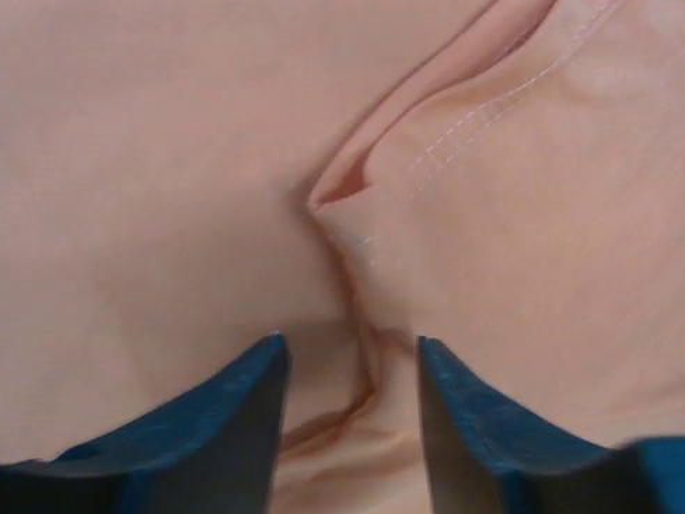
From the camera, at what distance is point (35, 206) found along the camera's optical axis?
0.137m

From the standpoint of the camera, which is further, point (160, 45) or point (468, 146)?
point (468, 146)

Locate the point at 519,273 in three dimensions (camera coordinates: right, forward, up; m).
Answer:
(0.057, 0.174, -0.005)

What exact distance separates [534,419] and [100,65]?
123mm

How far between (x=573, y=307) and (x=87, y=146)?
15.4cm

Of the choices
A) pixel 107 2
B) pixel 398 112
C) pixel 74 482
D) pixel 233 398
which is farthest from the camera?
pixel 398 112

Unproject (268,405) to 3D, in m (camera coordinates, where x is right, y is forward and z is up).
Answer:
(-0.017, 0.123, -0.034)

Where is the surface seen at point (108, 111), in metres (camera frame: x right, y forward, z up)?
(-0.056, 0.136, 0.035)

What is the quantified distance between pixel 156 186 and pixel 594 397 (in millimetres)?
165

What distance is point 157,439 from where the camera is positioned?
8.0cm

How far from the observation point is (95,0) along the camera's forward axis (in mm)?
130

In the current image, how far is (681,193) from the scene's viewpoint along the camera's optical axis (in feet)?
0.595

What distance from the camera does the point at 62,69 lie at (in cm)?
13.2

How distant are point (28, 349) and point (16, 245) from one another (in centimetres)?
2.7

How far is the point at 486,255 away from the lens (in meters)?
0.169

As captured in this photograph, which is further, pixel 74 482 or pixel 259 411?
pixel 259 411

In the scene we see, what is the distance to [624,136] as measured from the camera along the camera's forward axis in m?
0.171

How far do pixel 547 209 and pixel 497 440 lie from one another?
0.366 ft

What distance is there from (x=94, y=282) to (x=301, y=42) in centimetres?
8.1

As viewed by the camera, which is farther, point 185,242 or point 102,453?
point 185,242

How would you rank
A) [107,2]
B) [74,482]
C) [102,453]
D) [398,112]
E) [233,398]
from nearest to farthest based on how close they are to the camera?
[74,482] → [102,453] → [233,398] → [107,2] → [398,112]

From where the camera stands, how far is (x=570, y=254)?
17.6 centimetres

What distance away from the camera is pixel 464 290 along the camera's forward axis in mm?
170
